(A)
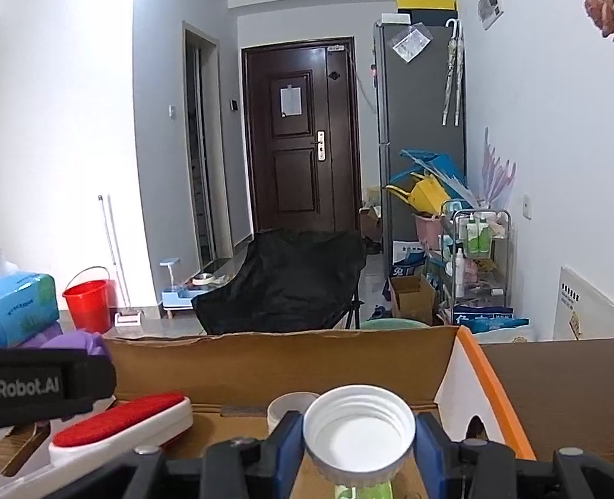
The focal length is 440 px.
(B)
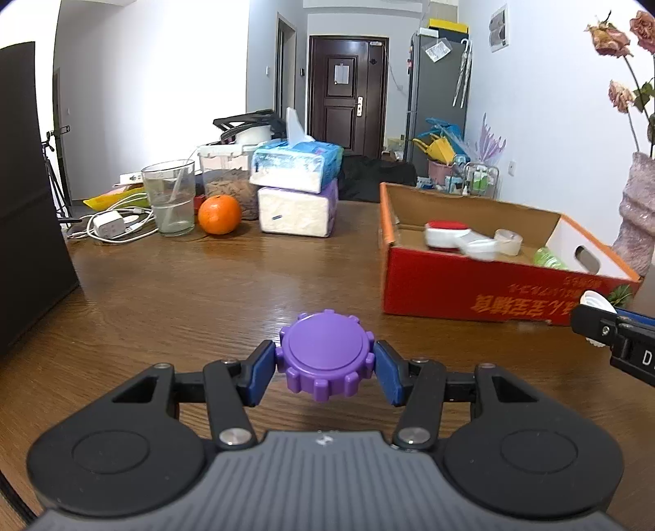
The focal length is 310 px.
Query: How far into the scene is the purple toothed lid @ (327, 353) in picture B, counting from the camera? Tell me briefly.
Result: Roughly 0.14 m.
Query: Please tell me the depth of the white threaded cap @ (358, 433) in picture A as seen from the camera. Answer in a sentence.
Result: The white threaded cap @ (358, 433) in picture A sits about 0.14 m away.
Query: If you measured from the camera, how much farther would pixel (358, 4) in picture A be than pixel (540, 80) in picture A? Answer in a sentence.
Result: Depth difference is 2.73 m.
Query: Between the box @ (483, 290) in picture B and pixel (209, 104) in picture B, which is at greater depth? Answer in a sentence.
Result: That's pixel (209, 104) in picture B.
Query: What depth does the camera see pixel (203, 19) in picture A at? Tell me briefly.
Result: Estimated at 3.50 m.
